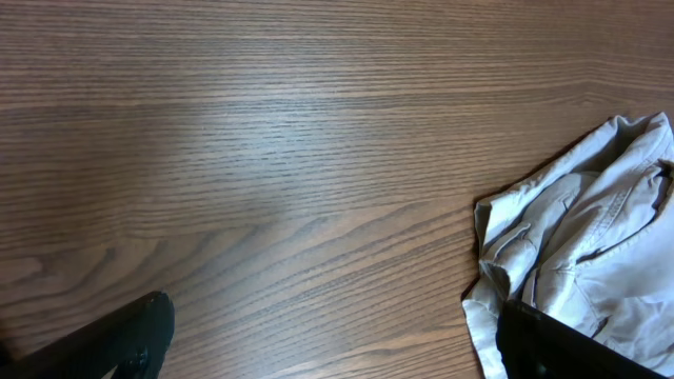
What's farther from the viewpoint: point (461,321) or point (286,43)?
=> Point (461,321).
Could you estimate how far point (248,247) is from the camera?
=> Roughly 0.253 m.
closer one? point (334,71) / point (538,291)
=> Point (334,71).
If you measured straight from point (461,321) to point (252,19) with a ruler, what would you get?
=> Roughly 0.320 m.
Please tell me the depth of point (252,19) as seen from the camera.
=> Roughly 0.238 m.
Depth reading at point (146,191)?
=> Roughly 0.225 m.
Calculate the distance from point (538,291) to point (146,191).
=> Roughly 0.370 m.
